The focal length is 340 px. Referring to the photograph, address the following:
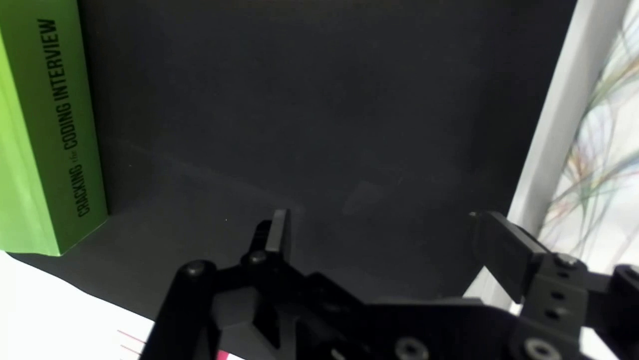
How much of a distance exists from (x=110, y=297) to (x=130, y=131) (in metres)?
0.177

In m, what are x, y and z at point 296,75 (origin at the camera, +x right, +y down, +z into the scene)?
(-0.009, -0.051, 0.167)

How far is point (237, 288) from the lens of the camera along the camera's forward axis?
0.106 metres

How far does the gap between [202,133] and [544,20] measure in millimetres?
170

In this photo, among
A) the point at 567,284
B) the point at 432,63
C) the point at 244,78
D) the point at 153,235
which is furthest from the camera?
the point at 153,235

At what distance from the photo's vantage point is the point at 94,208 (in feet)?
0.753

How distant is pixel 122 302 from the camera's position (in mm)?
300

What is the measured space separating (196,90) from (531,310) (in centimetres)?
17.4

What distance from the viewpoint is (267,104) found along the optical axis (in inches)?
7.01

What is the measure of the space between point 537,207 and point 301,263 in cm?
13.7

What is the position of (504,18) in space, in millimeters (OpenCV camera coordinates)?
(75, -64, 136)

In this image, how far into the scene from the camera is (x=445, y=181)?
0.173m

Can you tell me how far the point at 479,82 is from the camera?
0.488 ft

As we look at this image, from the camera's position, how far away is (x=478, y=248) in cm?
15.8

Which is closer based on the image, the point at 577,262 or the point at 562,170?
the point at 577,262

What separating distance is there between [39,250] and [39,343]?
27.3 centimetres

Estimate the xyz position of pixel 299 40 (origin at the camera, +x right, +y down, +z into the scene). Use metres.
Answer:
(-0.007, -0.065, 0.159)

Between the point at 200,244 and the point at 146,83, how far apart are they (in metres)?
0.112

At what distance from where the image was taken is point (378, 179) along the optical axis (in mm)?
182

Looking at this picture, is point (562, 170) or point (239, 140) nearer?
point (562, 170)

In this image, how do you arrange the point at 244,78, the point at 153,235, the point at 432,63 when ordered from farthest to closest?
the point at 153,235
the point at 244,78
the point at 432,63

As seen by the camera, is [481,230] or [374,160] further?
[374,160]

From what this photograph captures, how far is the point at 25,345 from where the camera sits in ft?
1.316
